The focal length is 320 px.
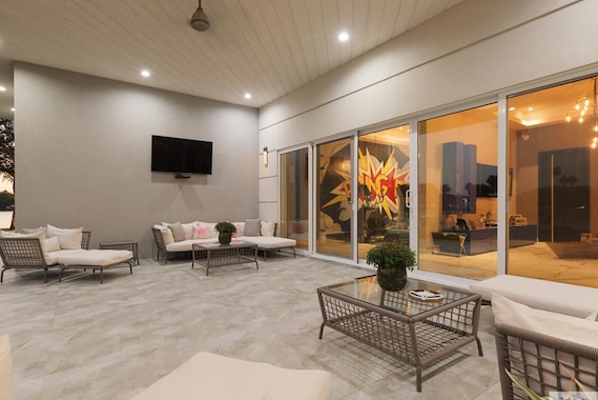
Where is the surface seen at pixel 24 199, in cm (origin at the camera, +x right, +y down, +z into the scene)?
(-508, -1, 577)

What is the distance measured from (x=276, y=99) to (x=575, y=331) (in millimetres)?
7669

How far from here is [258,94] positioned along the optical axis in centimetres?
762

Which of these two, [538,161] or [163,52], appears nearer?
[538,161]

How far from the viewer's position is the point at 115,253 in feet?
16.5

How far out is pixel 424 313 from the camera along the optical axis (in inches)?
86.7

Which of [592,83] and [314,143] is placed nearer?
[592,83]

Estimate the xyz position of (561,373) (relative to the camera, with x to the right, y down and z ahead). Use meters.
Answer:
(0.86, 0.56, 1.06)

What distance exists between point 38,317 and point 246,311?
6.99ft

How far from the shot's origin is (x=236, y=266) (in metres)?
5.82

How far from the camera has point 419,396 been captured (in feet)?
6.40

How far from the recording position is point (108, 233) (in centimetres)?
657

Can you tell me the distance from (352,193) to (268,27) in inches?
125

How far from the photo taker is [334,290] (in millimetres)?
2816

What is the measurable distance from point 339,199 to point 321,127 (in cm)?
153

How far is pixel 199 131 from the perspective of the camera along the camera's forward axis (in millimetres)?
7737

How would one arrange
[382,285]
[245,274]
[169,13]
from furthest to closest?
1. [245,274]
2. [169,13]
3. [382,285]

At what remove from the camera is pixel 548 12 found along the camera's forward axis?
3536 millimetres

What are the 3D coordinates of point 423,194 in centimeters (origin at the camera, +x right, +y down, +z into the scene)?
(194, -9, 505)

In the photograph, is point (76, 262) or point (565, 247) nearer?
point (565, 247)

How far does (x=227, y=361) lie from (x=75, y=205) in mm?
6327

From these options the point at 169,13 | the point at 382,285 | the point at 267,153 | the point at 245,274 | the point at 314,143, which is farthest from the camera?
the point at 267,153

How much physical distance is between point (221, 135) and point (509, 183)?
20.5 ft
